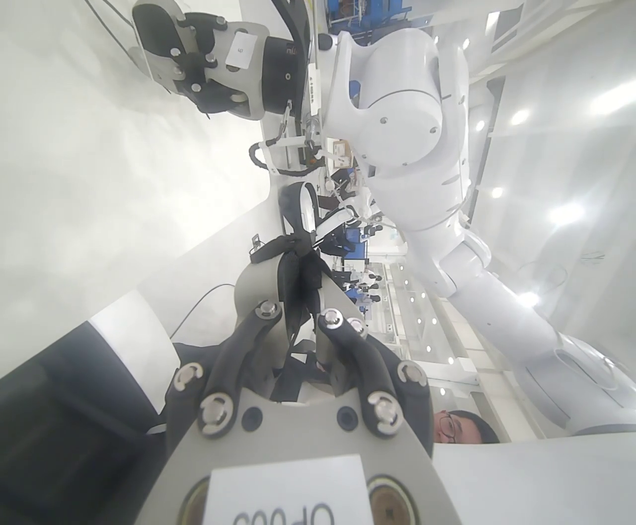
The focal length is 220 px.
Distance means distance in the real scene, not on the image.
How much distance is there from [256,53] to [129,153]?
15.3cm

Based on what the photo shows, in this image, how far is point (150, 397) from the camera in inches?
22.82

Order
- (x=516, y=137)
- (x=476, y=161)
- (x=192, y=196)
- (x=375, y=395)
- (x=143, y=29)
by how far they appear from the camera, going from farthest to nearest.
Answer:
1. (x=476, y=161)
2. (x=516, y=137)
3. (x=192, y=196)
4. (x=143, y=29)
5. (x=375, y=395)

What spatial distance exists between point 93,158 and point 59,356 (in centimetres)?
49.9

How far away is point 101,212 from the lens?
0.644 feet

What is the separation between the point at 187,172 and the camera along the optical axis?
11.47 inches

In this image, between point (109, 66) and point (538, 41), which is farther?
point (538, 41)

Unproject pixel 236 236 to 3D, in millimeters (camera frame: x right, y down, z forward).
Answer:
(-512, -176, 1623)

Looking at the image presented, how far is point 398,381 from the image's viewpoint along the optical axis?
0.073 meters

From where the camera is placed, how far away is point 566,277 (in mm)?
3705

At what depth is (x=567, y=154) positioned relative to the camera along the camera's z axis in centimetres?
359.4

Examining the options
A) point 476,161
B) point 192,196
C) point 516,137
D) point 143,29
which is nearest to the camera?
point 143,29

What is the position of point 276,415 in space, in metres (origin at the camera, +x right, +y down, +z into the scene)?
(-0.008, 0.043, 0.062)

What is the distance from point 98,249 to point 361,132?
25.8 centimetres

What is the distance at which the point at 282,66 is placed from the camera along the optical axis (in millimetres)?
190

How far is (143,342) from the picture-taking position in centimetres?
57.1

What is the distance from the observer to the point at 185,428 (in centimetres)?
6.2

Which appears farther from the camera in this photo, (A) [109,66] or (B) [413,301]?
(B) [413,301]

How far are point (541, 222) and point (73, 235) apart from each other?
19.242 ft

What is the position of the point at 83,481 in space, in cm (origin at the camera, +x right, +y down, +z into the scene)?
(-40.5, 40.1, 40.3)

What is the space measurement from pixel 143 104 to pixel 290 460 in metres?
0.324

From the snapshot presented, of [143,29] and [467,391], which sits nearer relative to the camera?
[143,29]

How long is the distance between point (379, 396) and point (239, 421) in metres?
0.040
